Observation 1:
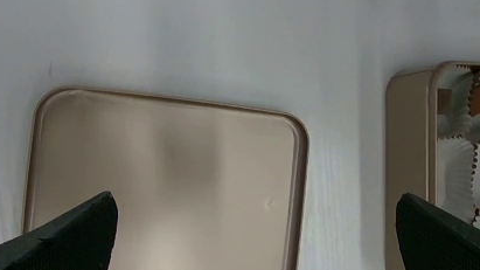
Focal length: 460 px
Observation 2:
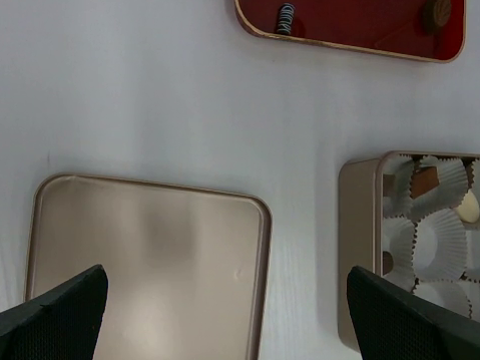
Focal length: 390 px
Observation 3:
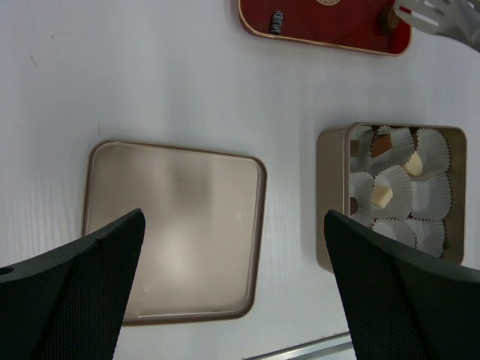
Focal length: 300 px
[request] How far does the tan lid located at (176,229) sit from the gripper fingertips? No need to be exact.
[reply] ~0.18m
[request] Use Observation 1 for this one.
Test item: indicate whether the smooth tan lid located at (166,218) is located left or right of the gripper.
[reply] Left
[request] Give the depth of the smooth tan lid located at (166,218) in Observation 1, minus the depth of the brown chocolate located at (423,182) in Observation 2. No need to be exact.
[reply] -0.06m
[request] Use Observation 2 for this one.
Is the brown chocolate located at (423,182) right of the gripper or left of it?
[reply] Right
